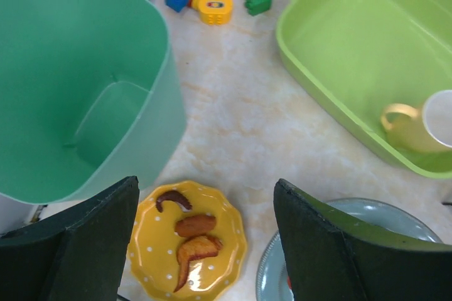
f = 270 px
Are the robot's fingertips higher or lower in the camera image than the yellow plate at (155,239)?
higher
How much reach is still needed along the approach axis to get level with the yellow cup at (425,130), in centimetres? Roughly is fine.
17 cm
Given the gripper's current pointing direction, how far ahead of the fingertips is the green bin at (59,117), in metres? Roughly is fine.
0.24 m
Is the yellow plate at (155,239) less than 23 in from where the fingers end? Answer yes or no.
yes
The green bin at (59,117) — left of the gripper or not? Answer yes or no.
yes
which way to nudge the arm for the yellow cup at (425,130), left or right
right
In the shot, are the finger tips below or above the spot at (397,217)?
above
